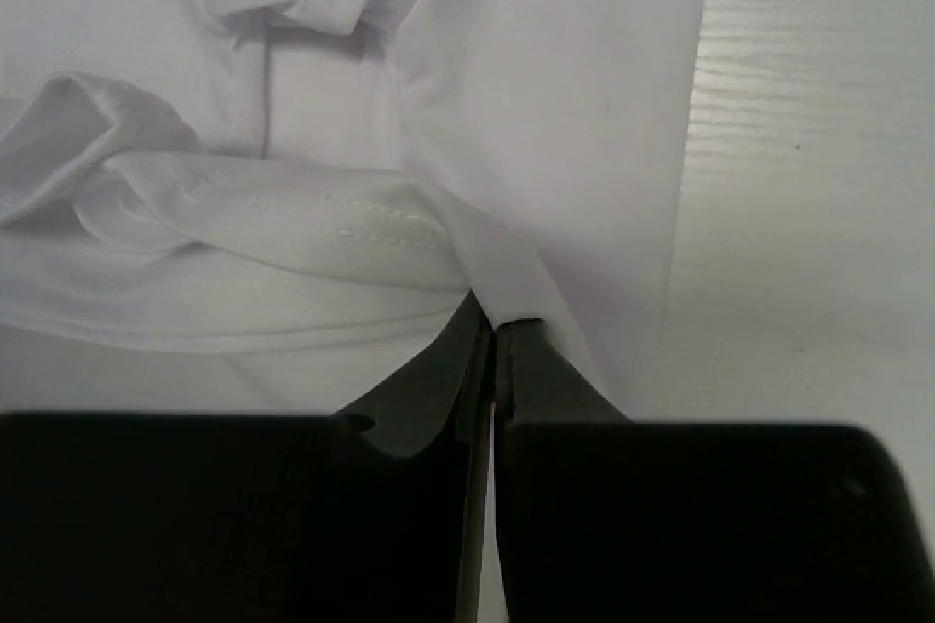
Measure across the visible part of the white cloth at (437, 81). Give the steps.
Physical size ≈ 24.4 cm
Edge pixels: (7, 40), (685, 106)
Apparent size = √((685 − 7)² + (106 − 40)²) = 681 px
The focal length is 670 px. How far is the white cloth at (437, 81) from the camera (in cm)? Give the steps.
Distance from the camera = focal length × physical size ÷ apparent size = 670 × 24.4 ÷ 681 = 24.0 cm
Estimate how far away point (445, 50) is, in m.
0.226
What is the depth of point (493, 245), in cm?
14.5
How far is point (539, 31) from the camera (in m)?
0.223
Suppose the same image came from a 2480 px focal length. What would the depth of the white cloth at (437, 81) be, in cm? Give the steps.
Distance from the camera = focal length × physical size ÷ apparent size = 2480 × 24.4 ÷ 681 = 88.9 cm
